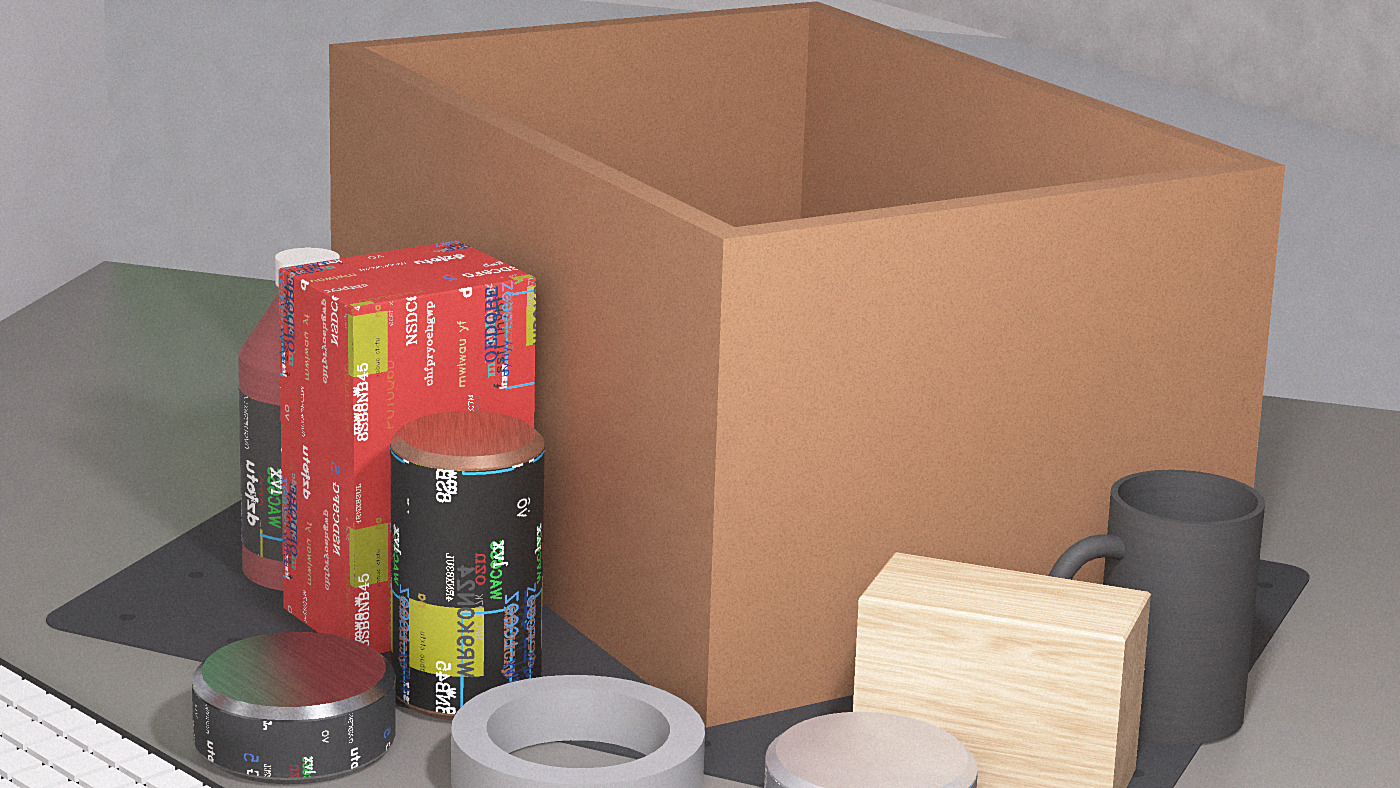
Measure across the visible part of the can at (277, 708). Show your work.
True span ≈ 8.3 cm
Endpoints: (192, 708), (394, 708)
Span in the image = 394 − 192 = 202 px
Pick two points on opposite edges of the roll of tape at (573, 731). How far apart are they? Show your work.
True span ≈ 10.4 cm
Endpoints: (451, 731), (704, 731)
Span in the image = 704 − 451 = 253 px
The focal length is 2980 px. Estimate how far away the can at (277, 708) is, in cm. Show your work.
Depth = focal length × true span / span in the image = 2980 × 8.3 / 202 = 122.4 cm
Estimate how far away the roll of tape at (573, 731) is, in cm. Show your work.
Depth = focal length × true span / span in the image = 2980 × 10.4 / 253 = 122.5 cm
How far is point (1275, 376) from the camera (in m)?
3.91
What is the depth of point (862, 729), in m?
1.21
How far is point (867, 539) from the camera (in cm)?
130.5
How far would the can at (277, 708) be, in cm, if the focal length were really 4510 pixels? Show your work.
Depth = focal length × true span / span in the image = 4510 × 8.3 / 202 = 185.3 cm
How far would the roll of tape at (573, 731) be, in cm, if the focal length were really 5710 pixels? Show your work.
Depth = focal length × true span / span in the image = 5710 × 10.4 / 253 = 234.7 cm
